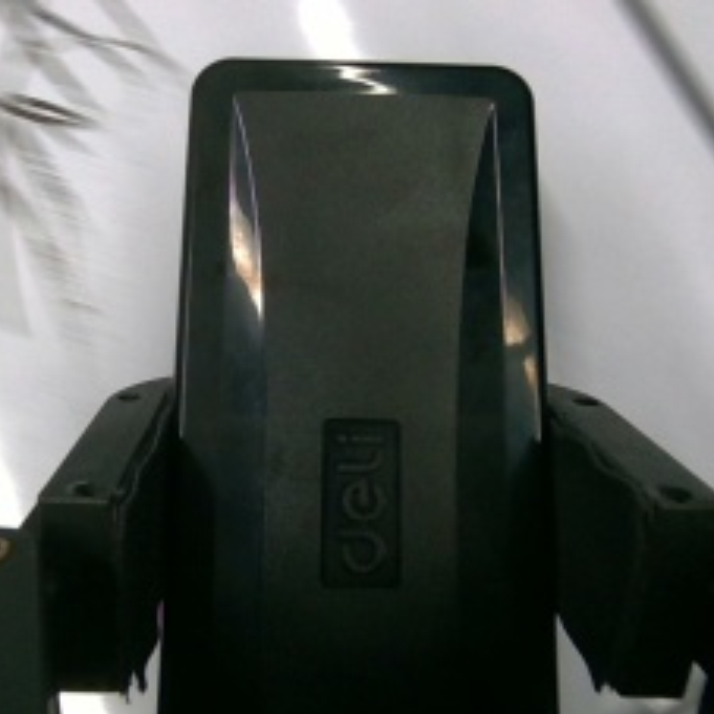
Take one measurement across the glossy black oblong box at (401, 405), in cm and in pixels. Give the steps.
True span: about 4.0 cm
Opposite edges: (180, 405), (539, 405)
Span in pixels = 539 - 180 = 359 px
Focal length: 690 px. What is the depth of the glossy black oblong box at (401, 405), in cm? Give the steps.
Distance from the camera = focal length * true span / span in pixels = 690 * 4.0 / 359 = 7.7 cm
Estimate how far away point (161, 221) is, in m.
0.122
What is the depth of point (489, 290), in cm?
7.8
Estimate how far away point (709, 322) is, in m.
0.122
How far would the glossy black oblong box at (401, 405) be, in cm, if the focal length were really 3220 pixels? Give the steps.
Distance from the camera = focal length * true span / span in pixels = 3220 * 4.0 / 359 = 35.9 cm
